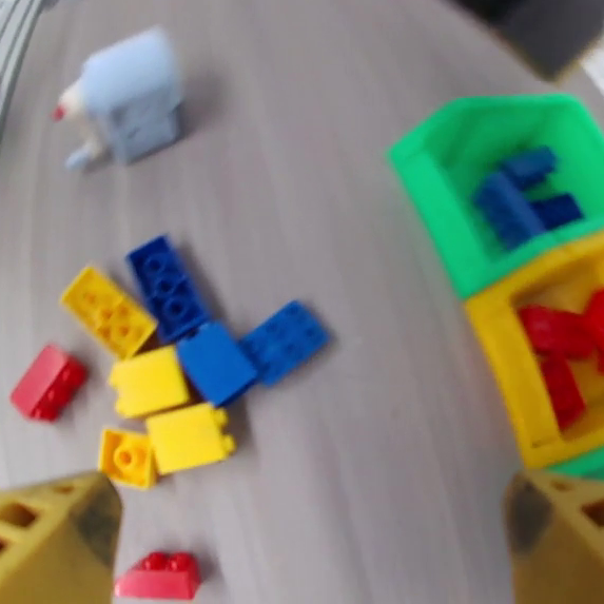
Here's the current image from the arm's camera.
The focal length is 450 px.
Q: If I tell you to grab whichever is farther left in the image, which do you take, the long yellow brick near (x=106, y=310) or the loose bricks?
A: The long yellow brick.
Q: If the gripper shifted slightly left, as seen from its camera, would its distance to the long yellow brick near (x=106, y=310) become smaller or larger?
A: Smaller.
